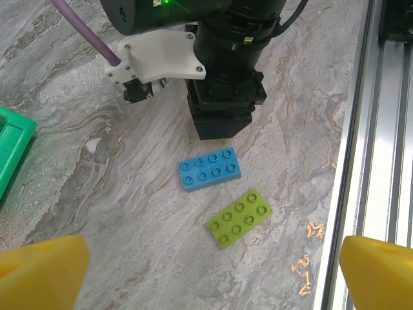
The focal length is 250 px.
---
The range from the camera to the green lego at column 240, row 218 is 26 centimetres.
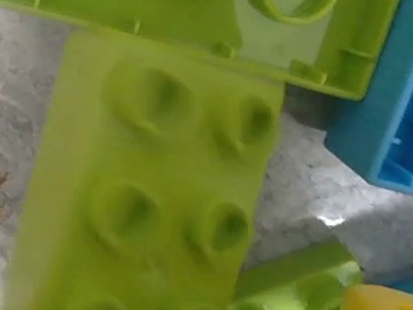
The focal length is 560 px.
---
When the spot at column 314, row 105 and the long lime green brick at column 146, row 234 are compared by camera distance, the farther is the spot at column 314, row 105.
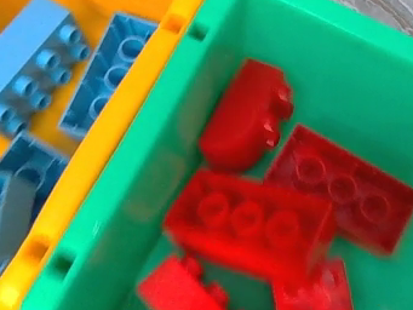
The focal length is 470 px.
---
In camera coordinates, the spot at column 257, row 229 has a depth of 19 centimetres.
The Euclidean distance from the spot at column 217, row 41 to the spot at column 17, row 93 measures 10 centimetres.
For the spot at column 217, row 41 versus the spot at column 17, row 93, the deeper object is the spot at column 17, row 93.
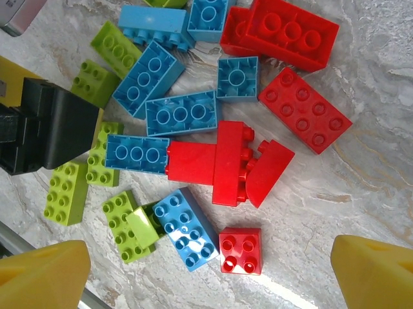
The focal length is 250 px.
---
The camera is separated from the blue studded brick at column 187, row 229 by 21 centimetres.
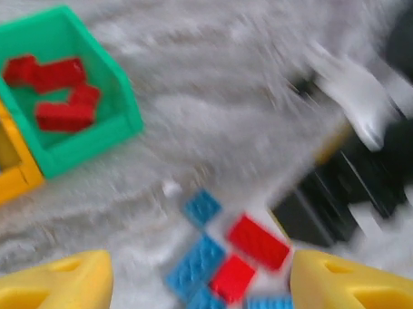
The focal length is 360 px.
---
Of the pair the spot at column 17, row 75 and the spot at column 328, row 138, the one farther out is the spot at column 328, row 138.
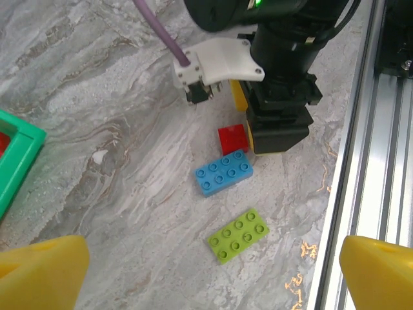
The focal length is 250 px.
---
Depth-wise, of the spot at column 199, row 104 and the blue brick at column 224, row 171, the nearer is the blue brick at column 224, row 171.
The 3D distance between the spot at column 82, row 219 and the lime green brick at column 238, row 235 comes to 19 centimetres.
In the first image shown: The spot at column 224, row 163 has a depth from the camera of 27 centimetres.
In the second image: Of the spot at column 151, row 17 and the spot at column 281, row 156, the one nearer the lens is the spot at column 151, row 17.
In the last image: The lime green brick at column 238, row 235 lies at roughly 28 centimetres from the camera.
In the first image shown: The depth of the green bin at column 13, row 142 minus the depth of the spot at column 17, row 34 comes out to -12 centimetres.
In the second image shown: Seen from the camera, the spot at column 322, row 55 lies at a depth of 10 centimetres.
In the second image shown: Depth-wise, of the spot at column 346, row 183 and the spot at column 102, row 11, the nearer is the spot at column 102, row 11.
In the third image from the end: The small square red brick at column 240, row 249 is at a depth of 20 centimetres.
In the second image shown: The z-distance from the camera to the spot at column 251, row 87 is 8 centimetres.
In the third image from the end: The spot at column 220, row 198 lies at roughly 19 centimetres from the camera.
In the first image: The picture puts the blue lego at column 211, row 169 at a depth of 27 centimetres.
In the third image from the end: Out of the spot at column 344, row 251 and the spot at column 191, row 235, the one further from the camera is the spot at column 191, row 235.
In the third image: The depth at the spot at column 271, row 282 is 20 centimetres.
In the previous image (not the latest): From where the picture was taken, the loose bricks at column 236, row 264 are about 35 centimetres away.
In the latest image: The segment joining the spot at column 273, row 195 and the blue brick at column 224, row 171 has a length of 6 centimetres.
